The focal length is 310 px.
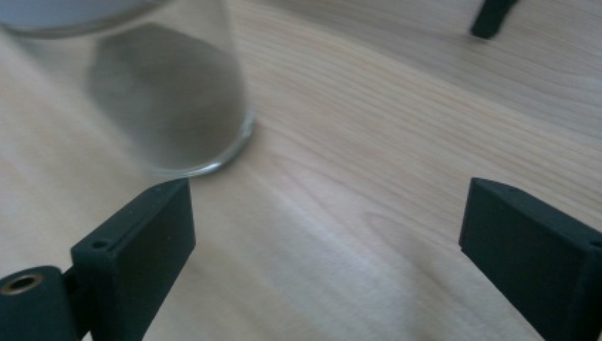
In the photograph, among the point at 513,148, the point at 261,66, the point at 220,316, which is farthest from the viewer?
the point at 261,66

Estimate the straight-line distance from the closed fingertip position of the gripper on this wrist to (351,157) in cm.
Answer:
4.0

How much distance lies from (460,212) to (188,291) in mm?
116

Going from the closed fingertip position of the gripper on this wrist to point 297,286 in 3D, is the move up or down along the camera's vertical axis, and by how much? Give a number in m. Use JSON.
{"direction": "down", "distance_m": 0.039}

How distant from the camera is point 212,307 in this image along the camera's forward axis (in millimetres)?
118

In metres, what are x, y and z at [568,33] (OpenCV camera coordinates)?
(0.156, -0.080, 0.178)

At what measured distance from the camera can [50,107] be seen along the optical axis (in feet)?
0.577

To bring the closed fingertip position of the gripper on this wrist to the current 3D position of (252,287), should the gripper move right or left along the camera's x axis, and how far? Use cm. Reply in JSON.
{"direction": "left", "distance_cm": 2.8}

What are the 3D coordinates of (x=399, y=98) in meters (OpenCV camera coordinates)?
(0.052, -0.038, 0.162)

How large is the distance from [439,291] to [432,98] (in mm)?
96

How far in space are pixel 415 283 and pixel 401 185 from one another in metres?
0.042

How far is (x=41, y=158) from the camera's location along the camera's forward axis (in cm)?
15.9

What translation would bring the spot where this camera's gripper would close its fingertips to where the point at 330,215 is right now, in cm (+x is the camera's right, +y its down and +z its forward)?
(0.4, 1.3, 2.0)

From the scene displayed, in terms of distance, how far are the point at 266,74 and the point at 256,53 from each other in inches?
0.77

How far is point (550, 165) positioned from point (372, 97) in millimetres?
87

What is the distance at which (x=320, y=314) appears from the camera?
0.376 ft

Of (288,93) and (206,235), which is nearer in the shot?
(206,235)

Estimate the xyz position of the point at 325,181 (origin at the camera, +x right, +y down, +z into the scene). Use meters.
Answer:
(0.012, 0.005, 0.141)

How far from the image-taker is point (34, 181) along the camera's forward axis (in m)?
0.152

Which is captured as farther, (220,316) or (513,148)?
(513,148)

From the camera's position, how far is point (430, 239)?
4.94 inches

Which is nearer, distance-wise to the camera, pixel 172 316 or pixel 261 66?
pixel 172 316

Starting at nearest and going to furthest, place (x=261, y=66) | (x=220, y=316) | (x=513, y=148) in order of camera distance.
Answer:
(x=220, y=316)
(x=513, y=148)
(x=261, y=66)

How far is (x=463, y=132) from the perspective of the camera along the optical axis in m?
0.149

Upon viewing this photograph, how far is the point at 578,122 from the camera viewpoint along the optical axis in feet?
0.487

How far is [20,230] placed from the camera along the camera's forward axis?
140 millimetres

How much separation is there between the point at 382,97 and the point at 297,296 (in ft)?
0.353
